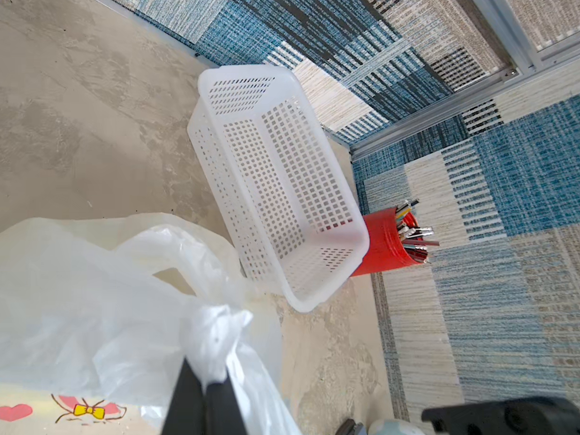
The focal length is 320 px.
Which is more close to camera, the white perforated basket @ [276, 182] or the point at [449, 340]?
the white perforated basket @ [276, 182]

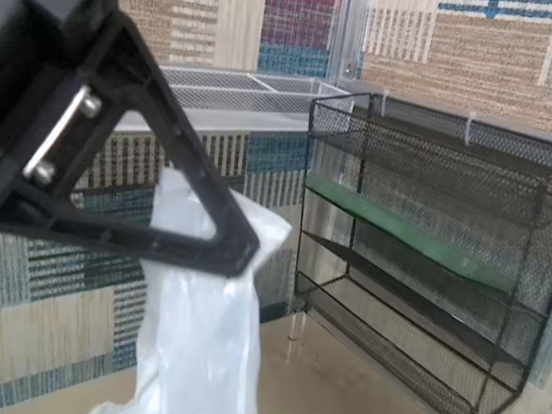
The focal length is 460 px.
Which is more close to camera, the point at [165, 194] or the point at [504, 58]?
the point at [165, 194]

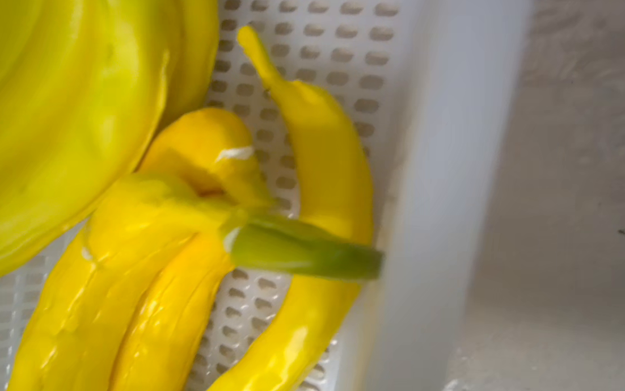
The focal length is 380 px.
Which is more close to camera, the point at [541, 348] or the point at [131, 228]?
the point at [131, 228]

